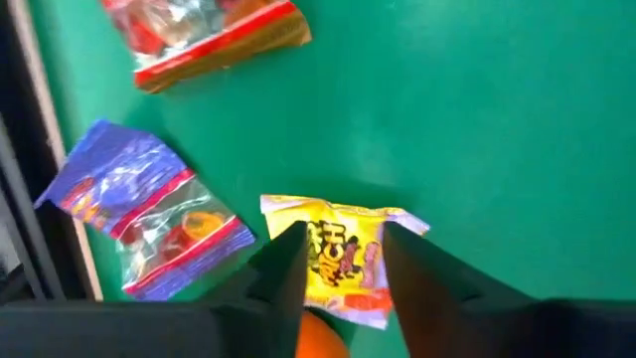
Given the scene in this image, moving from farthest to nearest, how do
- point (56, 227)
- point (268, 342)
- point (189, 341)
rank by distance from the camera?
1. point (56, 227)
2. point (268, 342)
3. point (189, 341)

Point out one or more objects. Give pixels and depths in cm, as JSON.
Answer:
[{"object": "yellow candy packet", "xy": [343, 253], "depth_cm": 13.2}, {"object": "purple packet", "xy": [150, 219], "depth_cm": 16.1}]

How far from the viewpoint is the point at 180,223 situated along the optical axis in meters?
0.161

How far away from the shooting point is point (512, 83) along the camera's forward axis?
0.123 m

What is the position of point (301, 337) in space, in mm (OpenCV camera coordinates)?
(-10, 83, 172)

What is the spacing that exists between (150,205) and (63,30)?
0.269 ft

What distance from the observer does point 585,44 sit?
11.4 cm

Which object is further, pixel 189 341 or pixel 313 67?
pixel 313 67

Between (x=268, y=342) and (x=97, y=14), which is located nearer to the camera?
(x=268, y=342)

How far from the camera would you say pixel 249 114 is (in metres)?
0.141

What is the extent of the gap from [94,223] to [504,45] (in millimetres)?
199

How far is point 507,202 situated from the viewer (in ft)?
0.492

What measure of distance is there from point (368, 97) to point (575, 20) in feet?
0.248

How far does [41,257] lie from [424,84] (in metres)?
0.226

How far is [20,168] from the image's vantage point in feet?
0.509

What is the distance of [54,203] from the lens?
17.0 centimetres

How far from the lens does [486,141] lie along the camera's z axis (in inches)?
5.37

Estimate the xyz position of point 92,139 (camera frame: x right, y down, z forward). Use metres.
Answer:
(-0.097, -0.018, 0.135)
